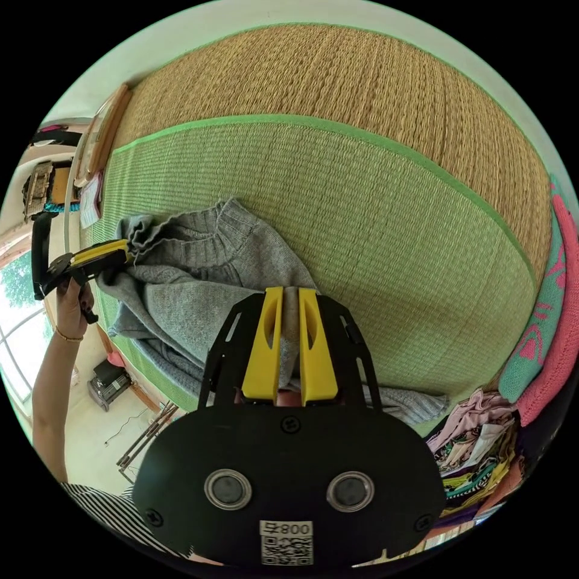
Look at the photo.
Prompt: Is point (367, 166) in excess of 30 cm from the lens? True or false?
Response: False

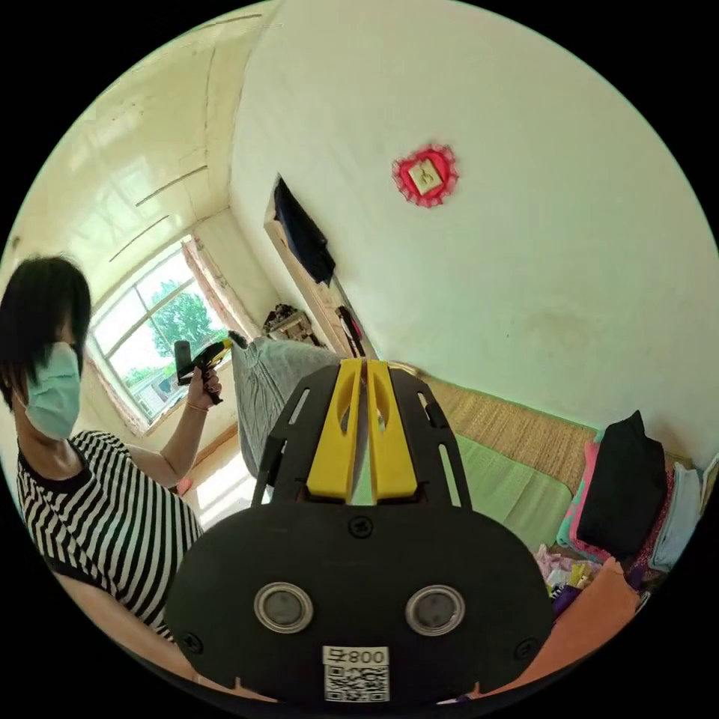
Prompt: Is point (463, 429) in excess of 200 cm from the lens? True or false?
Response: False

